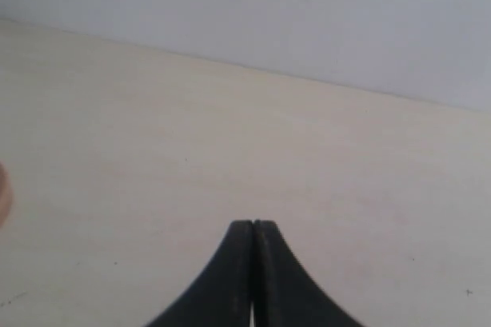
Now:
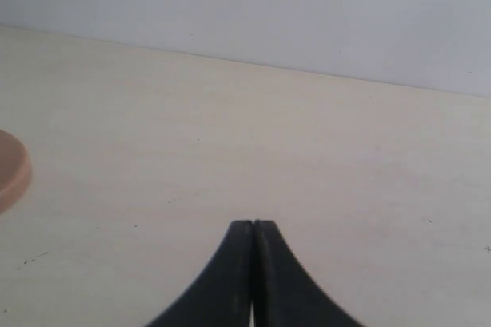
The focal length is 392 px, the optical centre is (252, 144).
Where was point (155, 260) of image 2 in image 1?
[132, 302]
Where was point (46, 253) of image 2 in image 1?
[22, 292]
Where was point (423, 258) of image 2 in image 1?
[401, 301]
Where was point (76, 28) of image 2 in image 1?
[65, 27]
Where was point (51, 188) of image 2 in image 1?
[31, 217]
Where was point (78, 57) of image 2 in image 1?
[66, 62]
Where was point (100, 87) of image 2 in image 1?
[87, 98]
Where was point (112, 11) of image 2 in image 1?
[103, 12]
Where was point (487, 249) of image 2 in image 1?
[465, 291]
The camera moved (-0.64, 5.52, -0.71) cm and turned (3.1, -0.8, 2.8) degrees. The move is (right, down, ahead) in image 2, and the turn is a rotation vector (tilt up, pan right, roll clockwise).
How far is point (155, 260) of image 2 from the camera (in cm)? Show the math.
In image 1: (132, 302)
Lens distortion: small
With the camera's turn undone = (132, 302) rotated by (-3.1, 0.8, -2.8) degrees = (144, 332)
Shift in y = 332 - 260 = 72 px
Pixels from centre = 332 - 144 = 188 px
Depth = (focal length * move down - pixels from centre * move ahead) / shift = (392 * 5.52 - 188 * (-0.71)) / 72 = (2163.84 - (-133.48)) / 72 = 2297.32 / 72 = 31.9 cm
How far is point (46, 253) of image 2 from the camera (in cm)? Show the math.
In image 1: (22, 292)
Lens distortion: small
With the camera's turn undone = (22, 292) rotated by (-3.1, 0.8, -2.8) degrees = (32, 327)
Shift in y = 327 - 253 = 74 px
Pixels from centre = 327 - 144 = 183 px
Depth = (focal length * move down - pixels from centre * move ahead) / shift = (392 * 5.52 - 183 * (-0.71)) / 74 = (2163.84 - (-129.93)) / 74 = 2293.77 / 74 = 31.0 cm
